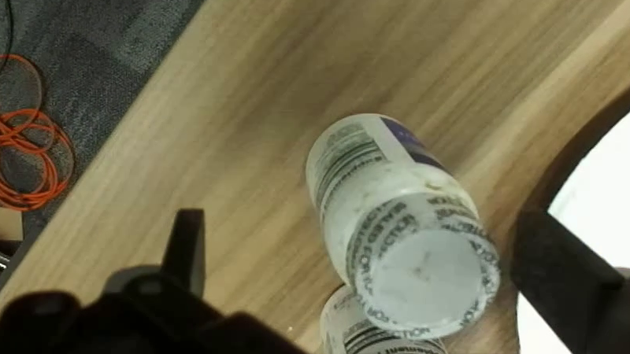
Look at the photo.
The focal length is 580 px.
The camera depth at the white bottle located at x=412, y=254 is 6 inches.
